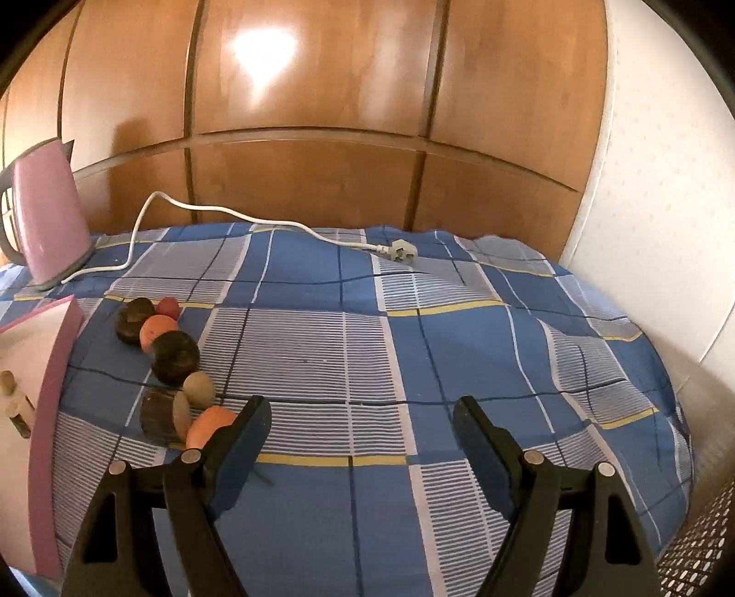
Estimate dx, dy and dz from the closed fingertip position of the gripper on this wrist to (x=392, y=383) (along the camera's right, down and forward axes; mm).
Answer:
(24, 14, 94)

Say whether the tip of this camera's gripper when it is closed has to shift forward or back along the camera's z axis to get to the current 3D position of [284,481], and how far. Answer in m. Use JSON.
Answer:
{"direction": "forward", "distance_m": 0.021}

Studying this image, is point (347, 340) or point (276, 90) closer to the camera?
point (347, 340)

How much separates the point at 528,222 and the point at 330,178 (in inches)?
15.71

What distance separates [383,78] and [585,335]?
1.585 feet

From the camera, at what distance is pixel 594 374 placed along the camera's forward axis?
0.222 m

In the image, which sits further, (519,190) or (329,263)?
(519,190)

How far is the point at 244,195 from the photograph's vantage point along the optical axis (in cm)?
41.6

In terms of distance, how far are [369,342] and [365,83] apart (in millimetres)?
386

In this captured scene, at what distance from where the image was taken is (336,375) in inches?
8.87

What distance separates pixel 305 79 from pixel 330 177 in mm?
175

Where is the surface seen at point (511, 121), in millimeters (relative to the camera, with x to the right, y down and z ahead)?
(264, -349, 353)

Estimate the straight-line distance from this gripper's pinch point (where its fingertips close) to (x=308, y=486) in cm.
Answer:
7.6

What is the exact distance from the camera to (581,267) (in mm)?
483

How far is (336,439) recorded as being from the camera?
0.589 feet

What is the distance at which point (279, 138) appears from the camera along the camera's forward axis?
0.367 m

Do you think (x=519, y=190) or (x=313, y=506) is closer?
(x=313, y=506)

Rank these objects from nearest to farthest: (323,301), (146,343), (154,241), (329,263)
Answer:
(146,343), (323,301), (329,263), (154,241)

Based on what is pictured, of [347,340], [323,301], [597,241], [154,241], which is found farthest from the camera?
[597,241]

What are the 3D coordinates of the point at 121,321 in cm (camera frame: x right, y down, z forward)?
(-22.8, 0.1, 19.9)

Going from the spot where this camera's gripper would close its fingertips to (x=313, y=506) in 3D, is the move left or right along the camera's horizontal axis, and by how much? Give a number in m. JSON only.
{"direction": "left", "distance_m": 0.029}

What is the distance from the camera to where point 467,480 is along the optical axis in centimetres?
16.0

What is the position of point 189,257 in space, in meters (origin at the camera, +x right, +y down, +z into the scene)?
(-0.240, -0.088, 0.337)

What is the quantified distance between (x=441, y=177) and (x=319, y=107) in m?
0.234

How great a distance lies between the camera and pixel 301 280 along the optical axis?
1.054 feet

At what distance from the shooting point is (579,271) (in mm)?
491

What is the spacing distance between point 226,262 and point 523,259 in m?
0.496
